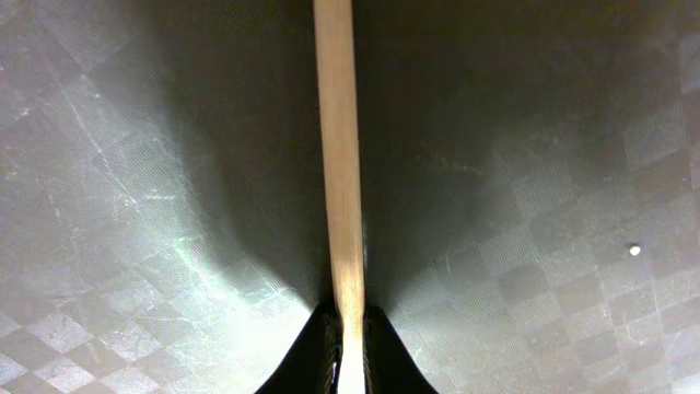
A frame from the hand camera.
Are the camera and the point at (302, 46) separated by more than 3 cm? -> yes
Give me the range from the camera to the point at (383, 188). -> 8.0 cm
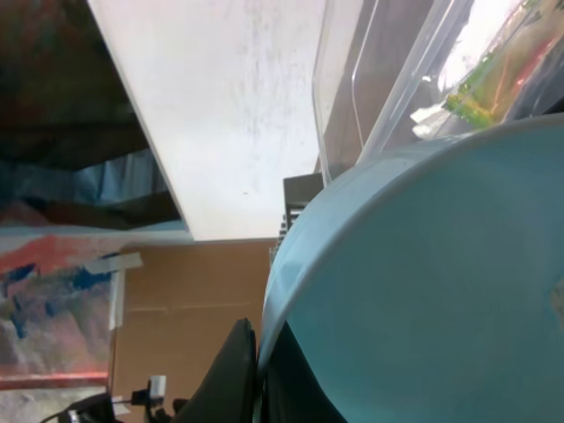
Are the camera and the point at (170, 252) separated by more than 72 cm? -> yes
Give me the range from the camera to the point at (189, 341). -> 120.0 cm
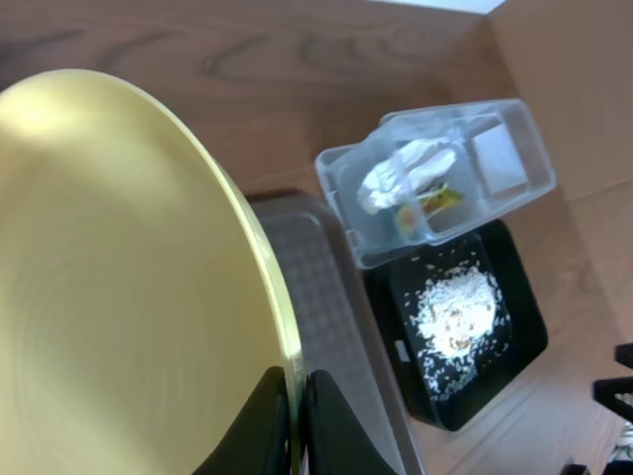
Are the camera and the point at (17, 193) separated by more than 40 cm? -> no
Give me the range from the camera to the point at (335, 91). -> 53.1 cm
